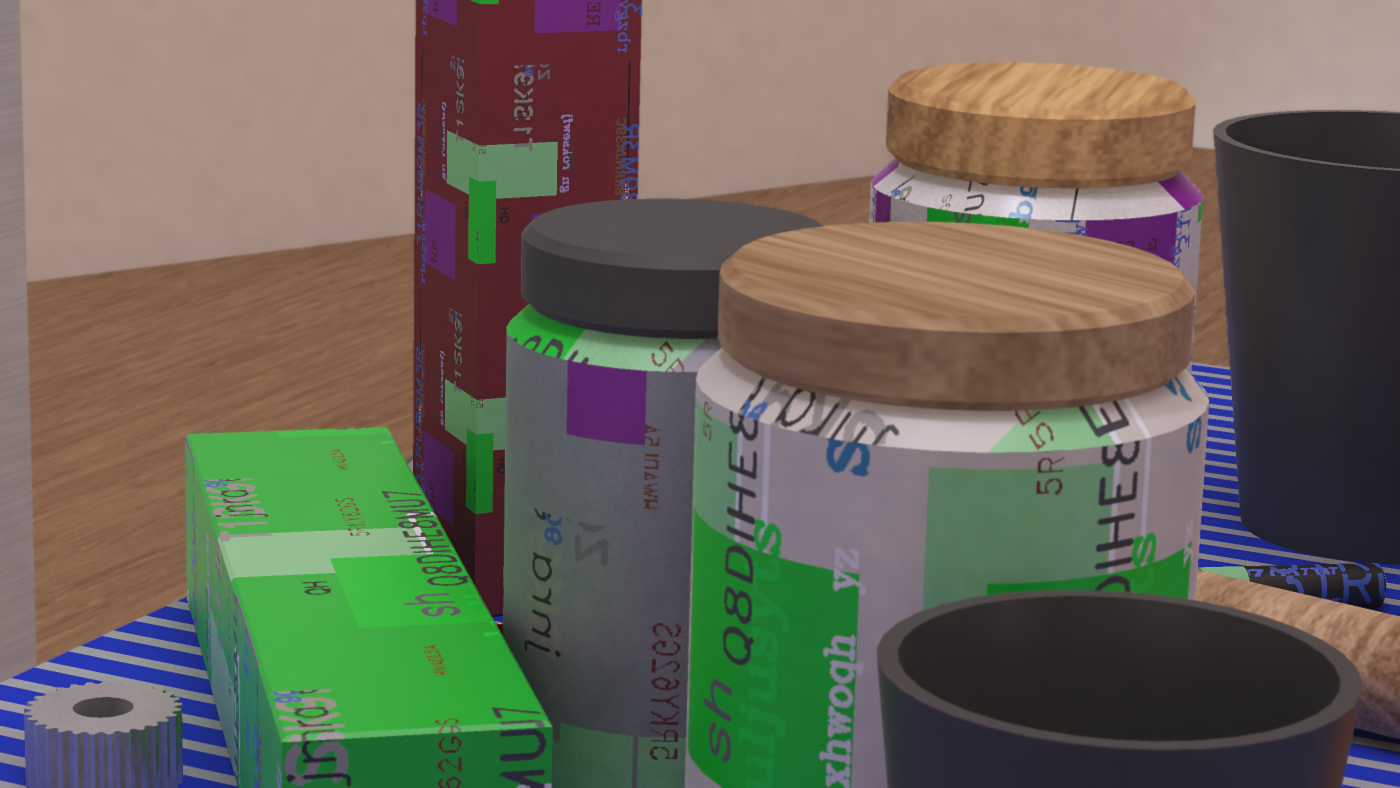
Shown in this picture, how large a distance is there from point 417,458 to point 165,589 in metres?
2.183

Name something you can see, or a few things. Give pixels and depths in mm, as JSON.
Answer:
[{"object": "jar", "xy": [919, 465], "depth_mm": 491}]

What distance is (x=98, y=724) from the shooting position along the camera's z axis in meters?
0.611

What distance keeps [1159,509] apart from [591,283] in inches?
4.74

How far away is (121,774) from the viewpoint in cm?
61.0

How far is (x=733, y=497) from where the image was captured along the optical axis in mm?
512

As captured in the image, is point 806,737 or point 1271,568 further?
point 1271,568

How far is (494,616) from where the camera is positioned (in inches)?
28.63

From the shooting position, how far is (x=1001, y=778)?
42.4cm

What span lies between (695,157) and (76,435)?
1566 millimetres

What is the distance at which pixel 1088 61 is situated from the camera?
5.243 m

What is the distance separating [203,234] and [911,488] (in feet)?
12.552

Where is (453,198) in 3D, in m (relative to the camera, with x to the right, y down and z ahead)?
(-0.055, -0.044, 0.715)

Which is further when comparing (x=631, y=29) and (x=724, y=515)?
(x=631, y=29)

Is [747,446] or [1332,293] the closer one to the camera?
[747,446]

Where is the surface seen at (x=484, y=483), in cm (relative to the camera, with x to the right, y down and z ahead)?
(-4.8, 2.0, 71.8)

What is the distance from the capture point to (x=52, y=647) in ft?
8.948

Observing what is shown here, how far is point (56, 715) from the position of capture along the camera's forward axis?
61.5 cm
